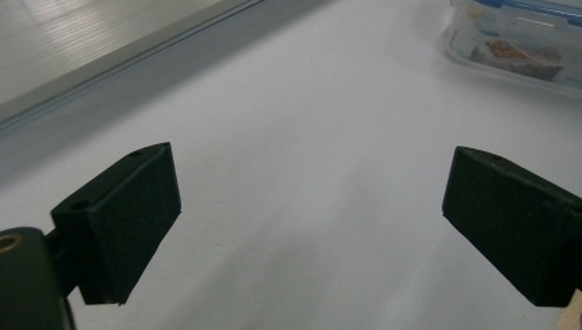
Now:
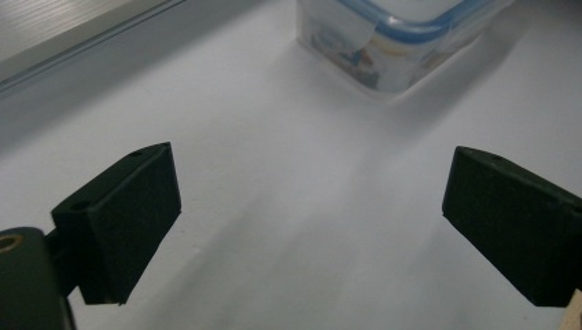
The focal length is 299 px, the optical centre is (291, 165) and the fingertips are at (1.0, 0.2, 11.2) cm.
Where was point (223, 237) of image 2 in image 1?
[243, 237]
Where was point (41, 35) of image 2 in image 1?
[85, 57]
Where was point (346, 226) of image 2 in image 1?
[355, 229]
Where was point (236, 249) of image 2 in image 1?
[255, 248]
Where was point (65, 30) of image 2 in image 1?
[106, 53]
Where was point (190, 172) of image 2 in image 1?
[212, 179]
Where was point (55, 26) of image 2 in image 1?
[98, 50]
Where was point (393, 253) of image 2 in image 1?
[401, 255]
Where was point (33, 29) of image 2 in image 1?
[78, 53]
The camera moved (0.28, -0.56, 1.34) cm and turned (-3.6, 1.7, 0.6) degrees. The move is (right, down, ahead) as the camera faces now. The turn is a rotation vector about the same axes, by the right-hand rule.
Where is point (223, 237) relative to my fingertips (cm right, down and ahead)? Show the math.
Match in image 1: (243, 237)
Lens distortion: small
With the camera's turn undone = (243, 237) rotated by (3.6, -1.7, -0.6) degrees = (235, 218)
Shift in y = 218 - 237 = -19 px
Pixels from centre = 218 - 165 = 53 px
Depth = (focal length * move down - pixels from centre * move ahead) / shift = (299 * (-0.56) - 53 * 1.34) / (-19) = (-167.44 - 71.02) / (-19) = -238.46 / (-19) = 12.6 cm
Right of the camera = (x - centre x) * depth / focal length = (223 - 291) * 12.6 / 299 = -2.9 cm
Down from the camera = (y - centre y) * depth / focal length = (237 - 165) * 12.6 / 299 = 3.0 cm
Offset = (right, down, depth) - fingertips = (-2.9, 3.0, 12.6) - (1.0, 0.2, 11.2) = (-3.9, 2.8, 1.4) cm
Between the fingers? no
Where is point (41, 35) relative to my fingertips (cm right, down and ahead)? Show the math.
Match in image 1: (85, 57)
Lens distortion: small
With the camera's turn undone = (85, 57) rotated by (3.6, -1.7, -0.6) degrees = (65, 35)
Shift in x = 65 - 41 = 24 px
Pixels from centre = 65 - 291 = -226 px
Depth = (focal length * move right - pixels from centre * move ahead) / shift = (299 * 0.28 - (-226) * 1.34) / 24 = (83.72 - (-302.84)) / 24 = 386.56 / 24 = 16.1 cm
Right of the camera ≈ -13.6 cm
Down from the camera ≈ -7.1 cm
Offset = (right, down, depth) - fingertips = (-13.6, -7.1, 16.1) - (1.0, 0.2, 11.2) = (-14.6, -7.3, 4.9) cm
Between the fingers? no
